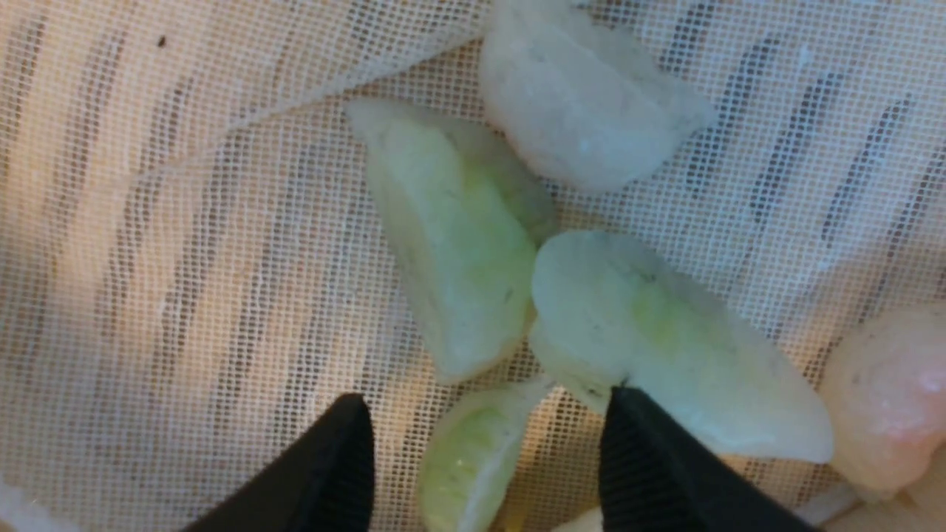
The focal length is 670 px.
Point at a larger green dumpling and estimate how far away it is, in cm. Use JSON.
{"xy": [666, 340], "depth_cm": 12.2}
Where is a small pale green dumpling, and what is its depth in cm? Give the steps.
Pixel: (461, 461)
Opposite edges: (433, 431), (516, 466)
Size in the image = √((516 - 433)² + (466 - 431)²) = 90 px
Real size ≈ 2.0 cm
Depth = focal length × real size / size in the image = 670 × 2.0 / 90 = 14.9 cm
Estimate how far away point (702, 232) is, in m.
0.148
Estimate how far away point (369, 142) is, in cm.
12.5
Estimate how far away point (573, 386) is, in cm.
12.9
